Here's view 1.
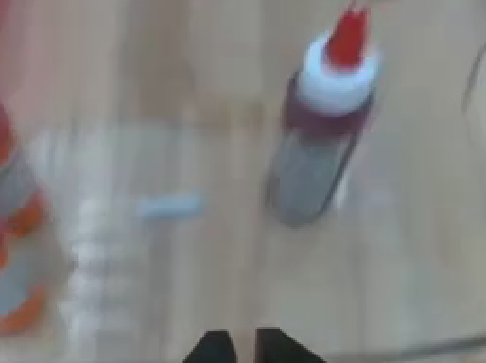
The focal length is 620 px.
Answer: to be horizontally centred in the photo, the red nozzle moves left.
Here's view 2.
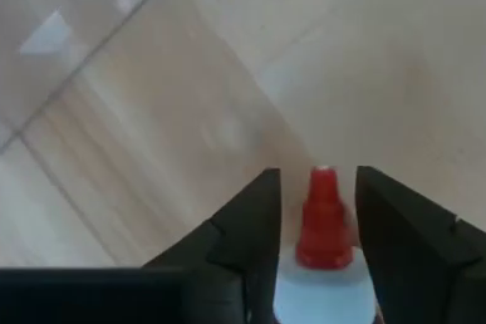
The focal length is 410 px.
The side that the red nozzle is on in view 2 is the right.
